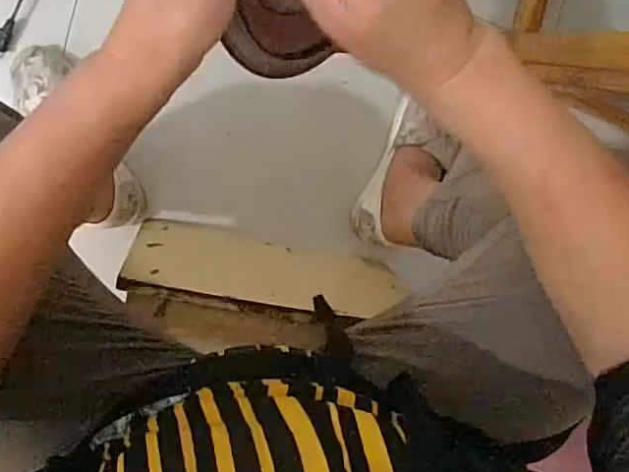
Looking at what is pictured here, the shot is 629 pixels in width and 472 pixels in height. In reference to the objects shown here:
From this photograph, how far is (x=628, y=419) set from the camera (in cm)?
27.1

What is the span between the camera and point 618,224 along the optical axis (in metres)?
0.27

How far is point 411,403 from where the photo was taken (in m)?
0.41

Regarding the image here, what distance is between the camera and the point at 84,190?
25.0 cm

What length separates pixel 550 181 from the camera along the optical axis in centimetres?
28.0
